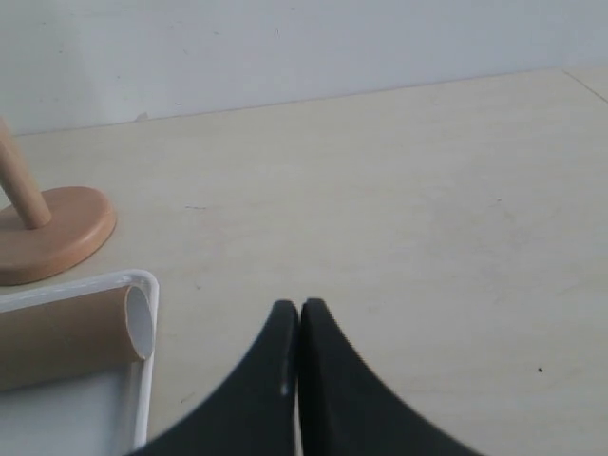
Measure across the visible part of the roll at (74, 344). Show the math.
Physical size ≈ 4.9 cm
Opposite edges: (65, 299), (80, 375)
Size in pixels = sqrt((80 - 65)^2 + (375 - 299)^2) = 77 px
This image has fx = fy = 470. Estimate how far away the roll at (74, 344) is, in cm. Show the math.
Distance = focal length * physical size / size in pixels = 470 * 4.9 / 77 = 29.9 cm
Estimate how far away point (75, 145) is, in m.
0.643
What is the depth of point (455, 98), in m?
0.625
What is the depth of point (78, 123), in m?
0.687
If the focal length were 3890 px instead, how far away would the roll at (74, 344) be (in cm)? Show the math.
Distance = focal length * physical size / size in pixels = 3890 * 4.9 / 77 = 247.5 cm
